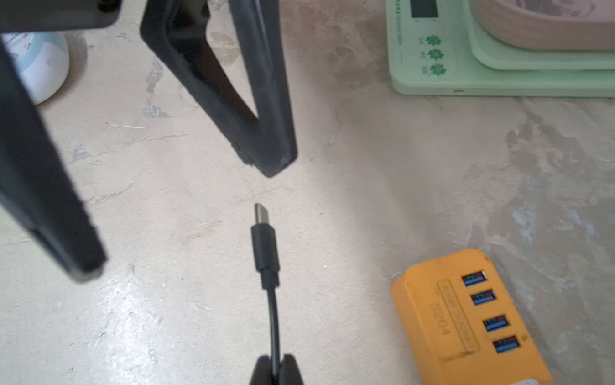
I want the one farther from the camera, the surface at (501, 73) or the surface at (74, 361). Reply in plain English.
The surface at (501, 73) is more distant.
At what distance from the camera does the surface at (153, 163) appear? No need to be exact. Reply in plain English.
Looks like 24 cm.
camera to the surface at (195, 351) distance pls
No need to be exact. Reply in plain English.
19 cm, roughly.
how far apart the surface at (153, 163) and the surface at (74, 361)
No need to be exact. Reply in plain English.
Looks like 14 cm.
